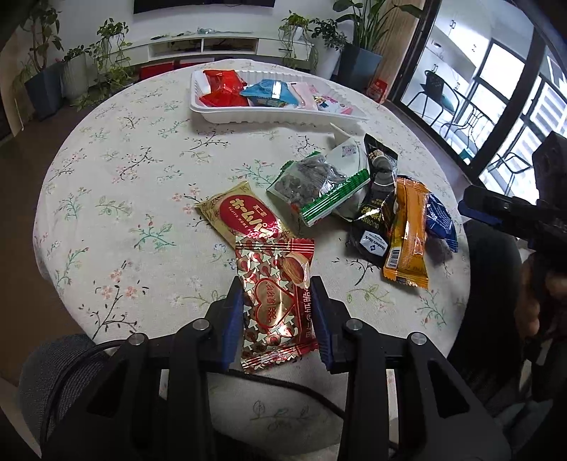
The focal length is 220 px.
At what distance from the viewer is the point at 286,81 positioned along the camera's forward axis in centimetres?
38.6

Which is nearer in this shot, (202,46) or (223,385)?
(223,385)

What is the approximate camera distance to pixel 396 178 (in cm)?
18.8

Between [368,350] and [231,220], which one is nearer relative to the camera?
[368,350]

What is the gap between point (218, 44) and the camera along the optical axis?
1498mm

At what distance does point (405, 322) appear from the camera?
135 mm

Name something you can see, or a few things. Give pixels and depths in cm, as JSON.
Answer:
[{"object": "counter", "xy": [106, 213], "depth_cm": 15.8}, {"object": "red foil snack", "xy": [275, 301], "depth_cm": 11.1}]

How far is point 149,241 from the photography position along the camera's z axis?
15.2 cm

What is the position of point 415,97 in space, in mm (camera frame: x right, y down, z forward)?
(1784, -1670, 2030)

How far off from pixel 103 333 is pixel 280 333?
0.12 m

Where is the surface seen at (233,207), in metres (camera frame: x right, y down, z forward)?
(-0.033, -0.015, 0.163)

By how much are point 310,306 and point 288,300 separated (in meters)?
0.01

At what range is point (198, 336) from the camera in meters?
0.07

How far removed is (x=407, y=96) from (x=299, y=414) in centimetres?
311.5

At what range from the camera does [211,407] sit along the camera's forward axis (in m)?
0.09

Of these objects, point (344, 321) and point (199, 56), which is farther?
point (199, 56)

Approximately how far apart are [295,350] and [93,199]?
8.82 inches

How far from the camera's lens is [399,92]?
2.05m
